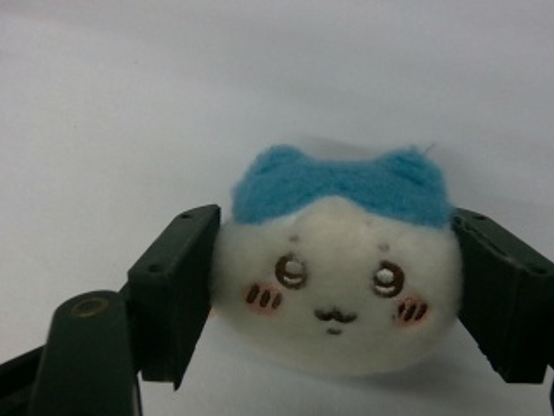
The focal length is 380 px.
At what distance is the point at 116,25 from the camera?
0.419 feet

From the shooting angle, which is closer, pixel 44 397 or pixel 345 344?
pixel 44 397

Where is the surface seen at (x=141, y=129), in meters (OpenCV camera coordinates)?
(-0.044, -0.026, 0.126)

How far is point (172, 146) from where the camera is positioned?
0.408 feet

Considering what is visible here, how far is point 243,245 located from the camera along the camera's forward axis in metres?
0.07

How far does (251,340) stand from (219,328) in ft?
0.16

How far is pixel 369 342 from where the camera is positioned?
0.07 metres

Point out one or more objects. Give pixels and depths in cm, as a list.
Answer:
- plush toy (338, 269): 6.5 cm

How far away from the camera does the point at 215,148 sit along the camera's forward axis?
12.2 centimetres

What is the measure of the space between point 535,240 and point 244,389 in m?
0.10

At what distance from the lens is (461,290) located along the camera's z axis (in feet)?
0.25

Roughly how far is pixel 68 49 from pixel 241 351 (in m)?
0.12

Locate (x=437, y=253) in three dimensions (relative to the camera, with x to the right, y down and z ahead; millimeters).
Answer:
(29, 8, 67)

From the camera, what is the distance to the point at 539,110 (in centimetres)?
10.9

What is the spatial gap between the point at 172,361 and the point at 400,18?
11.4 cm

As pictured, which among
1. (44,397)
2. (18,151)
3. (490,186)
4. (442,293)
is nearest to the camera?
(44,397)

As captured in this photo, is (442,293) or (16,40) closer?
(442,293)

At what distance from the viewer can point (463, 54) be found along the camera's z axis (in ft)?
0.37
